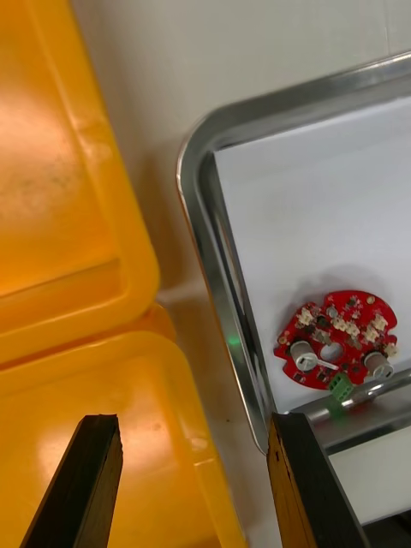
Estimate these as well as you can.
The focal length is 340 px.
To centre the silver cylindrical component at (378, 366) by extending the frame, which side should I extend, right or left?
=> Right
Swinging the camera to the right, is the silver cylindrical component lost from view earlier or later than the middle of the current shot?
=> Later
